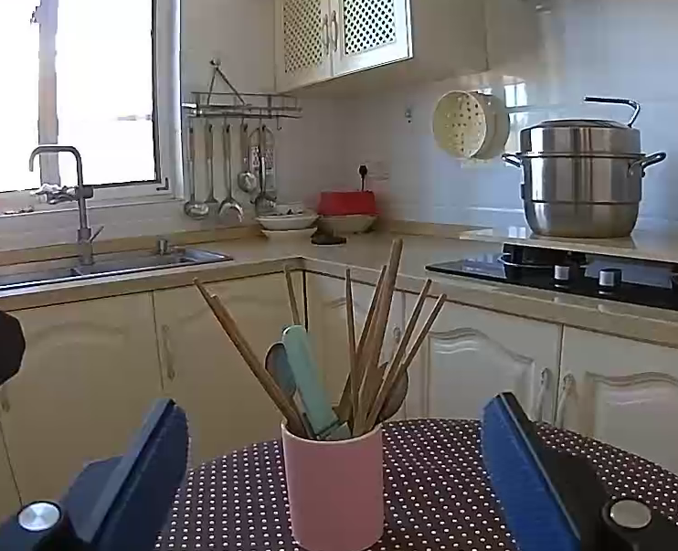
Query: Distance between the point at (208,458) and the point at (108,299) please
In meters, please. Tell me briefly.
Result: The distance is about 0.52 metres.
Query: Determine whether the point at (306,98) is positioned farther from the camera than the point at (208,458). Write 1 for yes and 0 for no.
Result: 1
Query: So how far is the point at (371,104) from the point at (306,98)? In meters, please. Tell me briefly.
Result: ~0.25 metres
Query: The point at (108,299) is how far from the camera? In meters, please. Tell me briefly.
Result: Looks like 1.25 metres.
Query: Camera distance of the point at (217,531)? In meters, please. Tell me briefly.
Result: About 0.46 metres.
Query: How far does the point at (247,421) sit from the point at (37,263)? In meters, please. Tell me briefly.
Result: Best guess: 0.83 metres.
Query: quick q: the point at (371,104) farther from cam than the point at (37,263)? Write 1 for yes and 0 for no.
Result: 1
